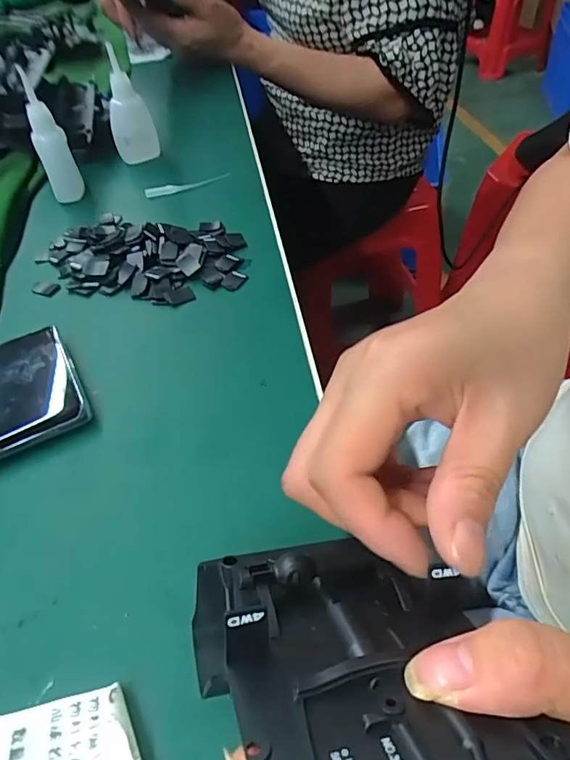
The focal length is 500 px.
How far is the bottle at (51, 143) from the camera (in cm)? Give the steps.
Opposite edges: (17, 65), (75, 202)
Actual size ≈ 10.7 cm
Size in pixels = √((75 − 17)² + (202 − 65)²) = 149 px
Distance = focal length × actual size ÷ size in pixels = 500 × 10.7 ÷ 149 = 35.9 cm
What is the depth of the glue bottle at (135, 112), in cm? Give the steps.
Opposite edges: (105, 43), (144, 163)
Actual size ≈ 10.1 cm
Size in pixels = √((144 − 105)² + (163 − 43)²) = 126 px
Distance = focal length × actual size ÷ size in pixels = 500 × 10.1 ÷ 126 = 40.1 cm
